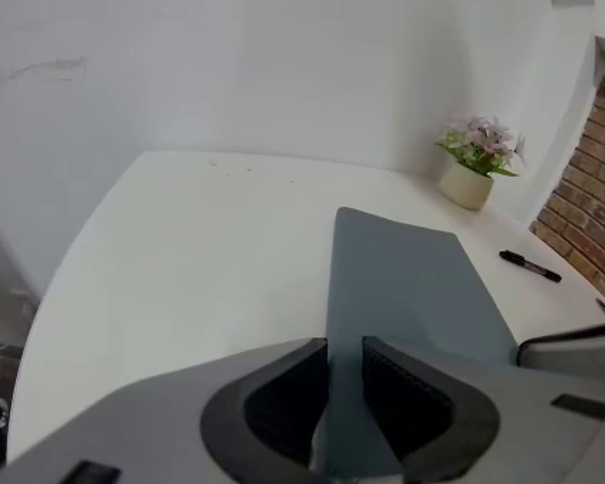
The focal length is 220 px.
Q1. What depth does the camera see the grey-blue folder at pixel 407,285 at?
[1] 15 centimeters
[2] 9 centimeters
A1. [1]

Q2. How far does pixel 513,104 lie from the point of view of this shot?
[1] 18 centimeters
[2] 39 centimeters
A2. [2]

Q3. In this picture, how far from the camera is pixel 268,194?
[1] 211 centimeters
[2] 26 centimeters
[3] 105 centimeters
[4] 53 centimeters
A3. [2]

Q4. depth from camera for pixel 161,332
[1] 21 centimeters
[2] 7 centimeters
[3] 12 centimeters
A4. [3]

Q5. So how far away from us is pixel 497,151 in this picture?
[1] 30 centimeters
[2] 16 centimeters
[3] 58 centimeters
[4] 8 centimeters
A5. [1]

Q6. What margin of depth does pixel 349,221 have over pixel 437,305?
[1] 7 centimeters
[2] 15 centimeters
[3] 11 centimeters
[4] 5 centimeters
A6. [1]

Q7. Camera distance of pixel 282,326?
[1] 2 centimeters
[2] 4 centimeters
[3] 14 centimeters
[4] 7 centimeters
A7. [3]

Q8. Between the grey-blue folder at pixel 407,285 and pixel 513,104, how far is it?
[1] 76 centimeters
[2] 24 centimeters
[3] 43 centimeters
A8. [1]

